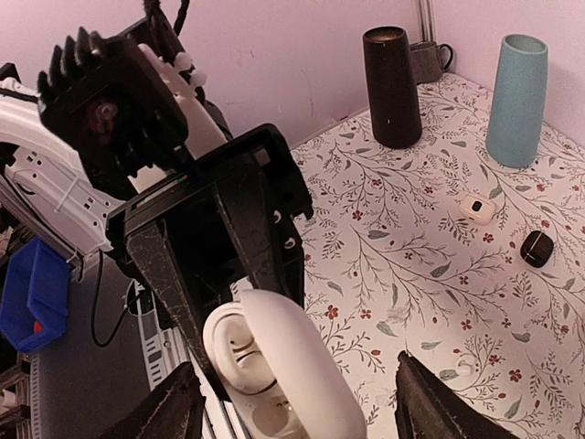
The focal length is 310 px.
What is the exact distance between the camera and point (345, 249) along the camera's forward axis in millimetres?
458

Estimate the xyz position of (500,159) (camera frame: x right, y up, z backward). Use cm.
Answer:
(35.4, 10.0, -44.8)

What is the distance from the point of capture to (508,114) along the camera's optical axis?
0.381m

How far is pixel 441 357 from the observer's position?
319 millimetres

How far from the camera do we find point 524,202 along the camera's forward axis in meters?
0.400

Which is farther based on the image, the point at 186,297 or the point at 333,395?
the point at 186,297

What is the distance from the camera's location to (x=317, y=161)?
0.596m

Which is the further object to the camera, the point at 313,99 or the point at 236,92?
the point at 313,99

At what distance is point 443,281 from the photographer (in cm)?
37.7

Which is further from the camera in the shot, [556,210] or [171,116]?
[556,210]

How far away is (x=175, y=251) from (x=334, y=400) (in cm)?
8.1

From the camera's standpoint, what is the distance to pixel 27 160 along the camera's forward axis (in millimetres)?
287

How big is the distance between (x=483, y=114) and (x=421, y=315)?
448mm

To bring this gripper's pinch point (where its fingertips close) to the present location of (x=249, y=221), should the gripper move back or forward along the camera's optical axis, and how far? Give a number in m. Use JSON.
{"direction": "forward", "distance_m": 0.023}

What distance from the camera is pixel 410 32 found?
25.41 inches

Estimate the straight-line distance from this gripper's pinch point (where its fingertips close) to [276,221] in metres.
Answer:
0.066

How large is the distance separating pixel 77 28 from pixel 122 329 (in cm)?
53.4

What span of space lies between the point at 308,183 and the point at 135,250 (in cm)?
46.2

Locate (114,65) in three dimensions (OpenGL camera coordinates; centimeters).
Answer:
(-4.8, 4.1, -6.7)

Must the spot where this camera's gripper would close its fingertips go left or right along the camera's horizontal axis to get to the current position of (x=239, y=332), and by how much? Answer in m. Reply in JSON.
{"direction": "left", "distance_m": 0.019}

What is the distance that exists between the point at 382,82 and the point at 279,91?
24.7cm

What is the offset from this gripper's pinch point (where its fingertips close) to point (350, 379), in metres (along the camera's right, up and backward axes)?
(0.067, -0.143, -0.246)

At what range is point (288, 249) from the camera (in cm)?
14.6

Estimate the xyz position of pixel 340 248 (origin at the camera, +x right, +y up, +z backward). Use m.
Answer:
(0.069, -0.045, -0.461)

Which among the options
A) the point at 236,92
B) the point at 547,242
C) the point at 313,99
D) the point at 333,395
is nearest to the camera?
the point at 333,395

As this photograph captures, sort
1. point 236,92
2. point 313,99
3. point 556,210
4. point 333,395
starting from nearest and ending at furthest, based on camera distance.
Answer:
1. point 333,395
2. point 556,210
3. point 236,92
4. point 313,99

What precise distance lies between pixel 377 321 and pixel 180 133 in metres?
0.350
